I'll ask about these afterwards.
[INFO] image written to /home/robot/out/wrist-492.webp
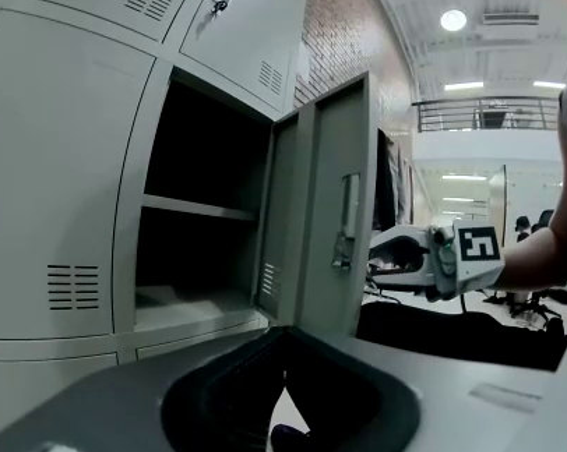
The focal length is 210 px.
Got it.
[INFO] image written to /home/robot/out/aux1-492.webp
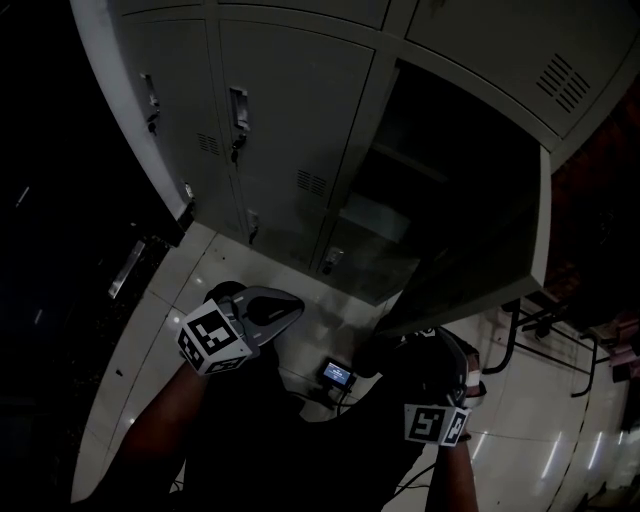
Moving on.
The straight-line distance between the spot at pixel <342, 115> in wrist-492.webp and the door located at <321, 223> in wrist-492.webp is 16 centimetres.
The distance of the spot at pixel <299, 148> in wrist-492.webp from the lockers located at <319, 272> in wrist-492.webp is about 20 centimetres.
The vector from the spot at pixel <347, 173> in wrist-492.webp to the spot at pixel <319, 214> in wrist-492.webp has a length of 7 centimetres.
